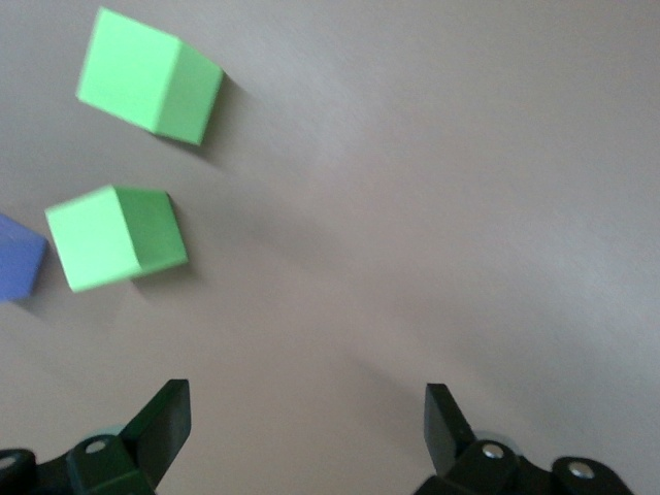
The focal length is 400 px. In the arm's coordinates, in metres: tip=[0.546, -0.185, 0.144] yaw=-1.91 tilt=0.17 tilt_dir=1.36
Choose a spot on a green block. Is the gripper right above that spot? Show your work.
Green block: pixel (142, 76)
Going straight down, the gripper lands at: (352, 310)
Offset right in the picture ~ -0.126 m
Offset up in the picture ~ 0.167 m
Picture right, in the arm's axes = (cos(yaw), sin(yaw)) = (cos(-1.91), sin(-1.91)) = (-0.333, -0.943)
Picture up, in the arm's axes = (-sin(yaw), cos(yaw)) = (0.943, -0.333)
Move = offset right * picture right + offset up * picture up = -0.126 * (-0.333, -0.943) + 0.167 * (0.943, -0.333) = (0.199, 0.063) m
Goal = tip + move = (0.546, -0.185) + (0.199, 0.063) = (0.745, -0.122) m
Distance to move = sqrt(0.199**2 + 0.063**2) = 0.209 m
Lined up (within 0.02 m)? 0.209 >= 0.02, so no
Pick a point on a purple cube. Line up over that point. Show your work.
Purple cube: pixel (22, 244)
Going straight down, the gripper lands at: (352, 310)
Offset right in the picture ~ -0.281 m
Offset up in the picture ~ 0.055 m
Picture right, in the arm's axes = (cos(yaw), sin(yaw)) = (cos(-1.91), sin(-1.91)) = (-0.333, -0.943)
Picture up, in the arm's axes = (-sin(yaw), cos(yaw)) = (0.943, -0.333)
Move = offset right * picture right + offset up * picture up = -0.281 * (-0.333, -0.943) + 0.055 * (0.943, -0.333) = (0.145, 0.247) m
Goal = tip + move = (0.546, -0.185) + (0.145, 0.247) = (0.691, 0.062) m
Distance to move = sqrt(0.145**2 + 0.247**2) = 0.286 m
Lined up before the move (within 0.02 m)? 0.286 >= 0.02, so no
